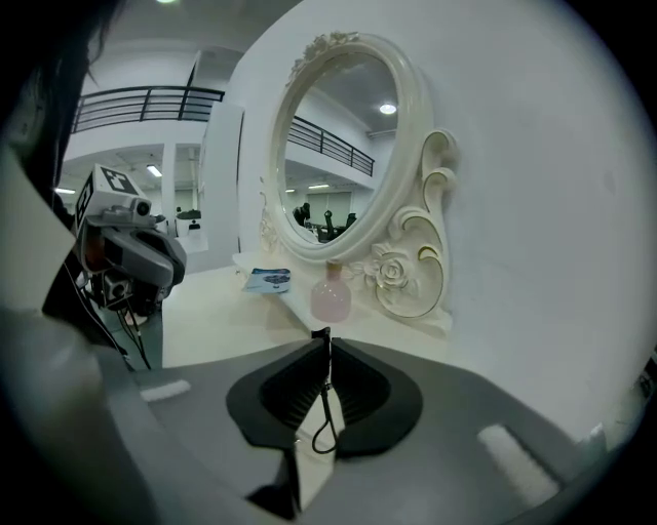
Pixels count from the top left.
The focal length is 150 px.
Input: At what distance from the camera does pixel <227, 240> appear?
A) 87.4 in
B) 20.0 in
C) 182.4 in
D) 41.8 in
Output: D
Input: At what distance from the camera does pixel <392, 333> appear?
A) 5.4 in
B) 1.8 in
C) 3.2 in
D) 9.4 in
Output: D
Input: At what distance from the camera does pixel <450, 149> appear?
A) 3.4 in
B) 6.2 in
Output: B
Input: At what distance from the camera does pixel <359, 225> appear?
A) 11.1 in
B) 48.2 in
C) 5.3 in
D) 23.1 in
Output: A
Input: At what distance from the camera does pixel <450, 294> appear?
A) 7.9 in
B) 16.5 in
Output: A
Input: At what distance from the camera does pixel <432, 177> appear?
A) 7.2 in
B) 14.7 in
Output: A
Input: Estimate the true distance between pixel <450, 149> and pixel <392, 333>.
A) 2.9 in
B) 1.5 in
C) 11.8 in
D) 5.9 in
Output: C
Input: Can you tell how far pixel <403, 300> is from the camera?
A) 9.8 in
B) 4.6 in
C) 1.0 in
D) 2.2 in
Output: A
